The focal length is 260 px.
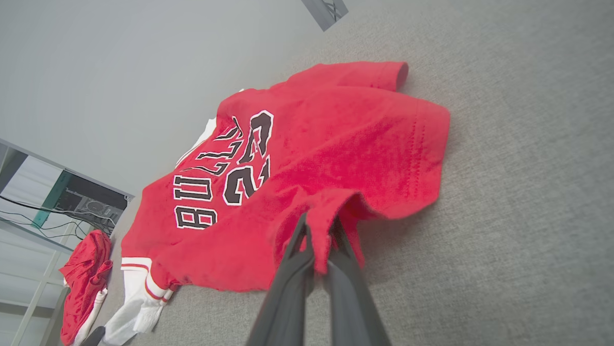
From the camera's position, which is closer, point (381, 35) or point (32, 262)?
point (381, 35)

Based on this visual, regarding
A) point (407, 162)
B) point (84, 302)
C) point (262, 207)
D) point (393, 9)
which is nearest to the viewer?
point (407, 162)

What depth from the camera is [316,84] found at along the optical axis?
0.226m

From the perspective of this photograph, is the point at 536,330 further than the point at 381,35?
No

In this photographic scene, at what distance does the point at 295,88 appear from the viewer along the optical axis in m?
0.246

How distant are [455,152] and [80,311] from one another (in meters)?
0.563

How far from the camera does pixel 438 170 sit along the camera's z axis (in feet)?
0.459

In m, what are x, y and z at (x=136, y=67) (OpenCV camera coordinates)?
(-0.424, -0.261, 0.661)

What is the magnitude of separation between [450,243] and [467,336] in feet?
0.135

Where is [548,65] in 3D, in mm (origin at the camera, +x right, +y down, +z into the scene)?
(129, -57, 131)

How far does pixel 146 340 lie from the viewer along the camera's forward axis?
0.252 metres

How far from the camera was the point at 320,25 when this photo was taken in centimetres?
61.1

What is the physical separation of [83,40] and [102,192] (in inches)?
43.51

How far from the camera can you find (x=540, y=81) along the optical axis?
5.11 inches

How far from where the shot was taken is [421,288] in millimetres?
118

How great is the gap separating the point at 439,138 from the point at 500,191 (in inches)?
1.60

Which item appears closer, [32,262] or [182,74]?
[182,74]

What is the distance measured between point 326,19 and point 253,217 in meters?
0.564

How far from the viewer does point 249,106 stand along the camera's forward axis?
10.69 inches

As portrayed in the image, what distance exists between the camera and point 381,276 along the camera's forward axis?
0.132 metres

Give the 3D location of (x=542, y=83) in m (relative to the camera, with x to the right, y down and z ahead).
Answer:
(0.123, -0.047, 0.129)

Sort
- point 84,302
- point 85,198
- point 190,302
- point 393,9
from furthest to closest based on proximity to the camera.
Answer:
point 85,198 → point 84,302 → point 393,9 → point 190,302

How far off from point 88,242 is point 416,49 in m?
0.623
